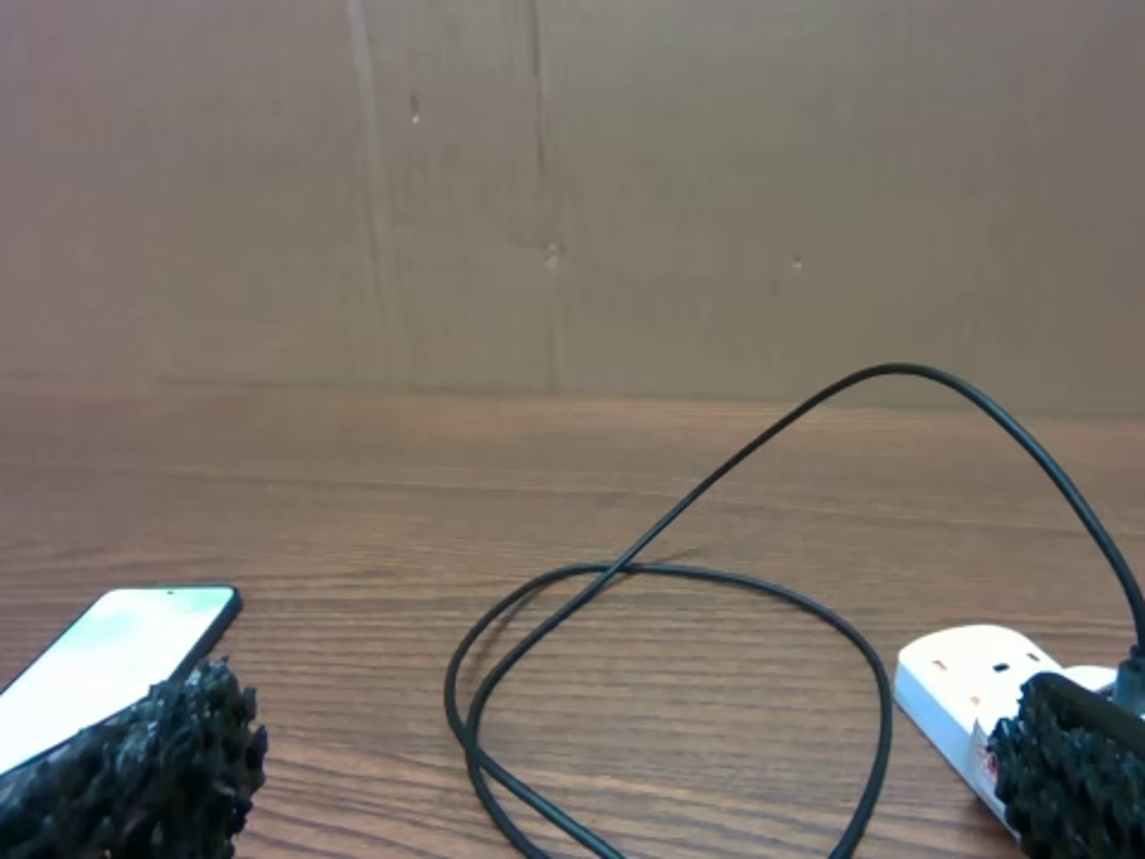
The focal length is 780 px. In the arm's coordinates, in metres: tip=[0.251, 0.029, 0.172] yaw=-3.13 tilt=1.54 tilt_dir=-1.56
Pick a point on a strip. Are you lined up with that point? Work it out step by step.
Strip: at (960, 681)
Spot straight below the gripper: below the image
Error right in the image ≈ 0.126 m
Error up in the image ≈ 0.167 m
Image right, in the arm's axes = (cos(yaw), sin(yaw)) = (cos(-3.13), sin(-3.13)) = (-1.000, -0.012)
Image up, in the arm's axes = (-sin(yaw), cos(yaw)) = (0.012, -1.000)
Move = error right × image right + error up × image up = 0.126 × (-1.000, -0.012) + 0.167 × (0.012, -1.000) = (-0.124, -0.169) m
New position = tip + move = (0.251, 0.029) + (-0.124, -0.169) = (0.127, -0.140) m
Distance to move = √((-0.124)² + (-0.169)²) = 0.210 m
Lined up (within 0.02 m)? 0.210 ≥ 0.02, so no
